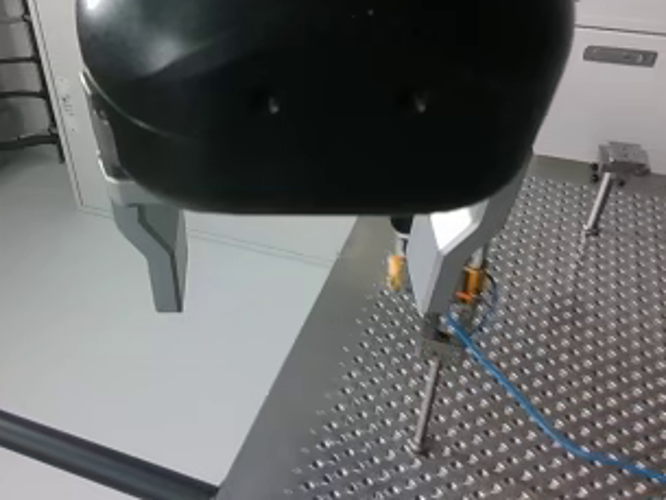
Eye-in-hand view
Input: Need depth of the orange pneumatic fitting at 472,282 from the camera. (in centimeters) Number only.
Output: 45.9
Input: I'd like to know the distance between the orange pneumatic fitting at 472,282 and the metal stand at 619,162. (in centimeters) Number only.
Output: 31.6
